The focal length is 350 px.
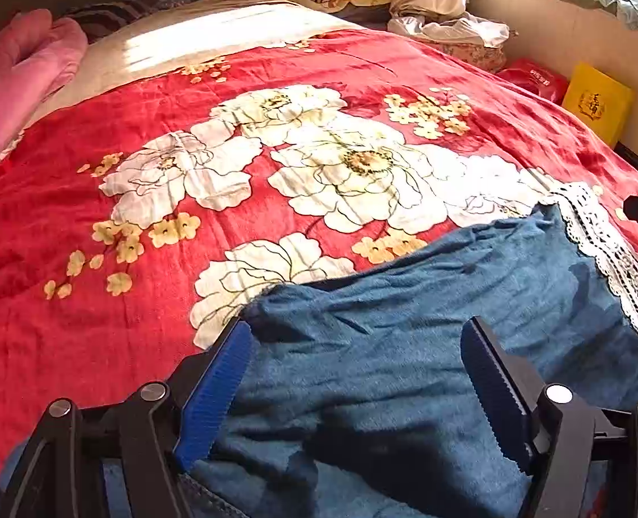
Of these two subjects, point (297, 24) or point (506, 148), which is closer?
point (506, 148)

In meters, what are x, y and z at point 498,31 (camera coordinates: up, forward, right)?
(0.942, 1.081, 0.725)

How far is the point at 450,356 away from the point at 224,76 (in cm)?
50.3

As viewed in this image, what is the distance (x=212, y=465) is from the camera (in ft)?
0.463

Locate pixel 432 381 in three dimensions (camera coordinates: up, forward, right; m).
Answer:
(-0.058, 0.149, 0.052)

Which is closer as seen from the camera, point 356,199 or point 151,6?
point 356,199

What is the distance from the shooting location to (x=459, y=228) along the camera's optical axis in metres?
0.229

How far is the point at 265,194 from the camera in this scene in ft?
0.923

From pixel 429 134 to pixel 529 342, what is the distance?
252mm

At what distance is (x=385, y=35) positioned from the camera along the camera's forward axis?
567mm

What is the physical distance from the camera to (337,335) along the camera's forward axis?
0.176m

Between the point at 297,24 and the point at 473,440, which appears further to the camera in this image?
the point at 297,24

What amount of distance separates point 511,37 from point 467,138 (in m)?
1.438

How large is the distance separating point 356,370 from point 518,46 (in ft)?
5.958

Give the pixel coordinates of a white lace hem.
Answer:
[626, 283]

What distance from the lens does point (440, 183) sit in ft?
0.924

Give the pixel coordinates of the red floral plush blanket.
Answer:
[71,328]

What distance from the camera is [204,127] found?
1.148 feet

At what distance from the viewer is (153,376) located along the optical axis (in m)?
0.186
